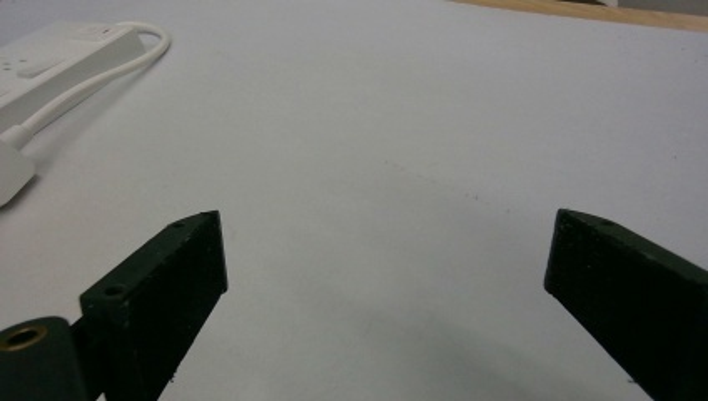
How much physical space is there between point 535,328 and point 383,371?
56 mm

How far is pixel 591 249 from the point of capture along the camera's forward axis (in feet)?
0.264

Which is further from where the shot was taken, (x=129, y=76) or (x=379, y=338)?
(x=129, y=76)

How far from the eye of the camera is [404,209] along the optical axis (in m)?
0.170

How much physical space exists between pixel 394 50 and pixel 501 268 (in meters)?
0.198

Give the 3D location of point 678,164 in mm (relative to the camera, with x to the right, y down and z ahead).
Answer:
(161, -18, 177)

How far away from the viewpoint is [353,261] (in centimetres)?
15.3

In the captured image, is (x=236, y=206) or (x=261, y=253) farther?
(x=236, y=206)

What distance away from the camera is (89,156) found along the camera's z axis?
8.47 inches

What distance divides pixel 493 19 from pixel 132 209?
0.309 meters

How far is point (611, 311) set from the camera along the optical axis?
0.249 ft

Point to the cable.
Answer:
(92, 81)

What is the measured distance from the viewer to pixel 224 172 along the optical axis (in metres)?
0.197

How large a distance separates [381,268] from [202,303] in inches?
3.20

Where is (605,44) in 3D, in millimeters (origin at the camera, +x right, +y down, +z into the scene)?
(186, -115, 264)

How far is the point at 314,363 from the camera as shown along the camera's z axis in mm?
125

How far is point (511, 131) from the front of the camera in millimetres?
204

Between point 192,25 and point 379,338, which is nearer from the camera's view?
point 379,338
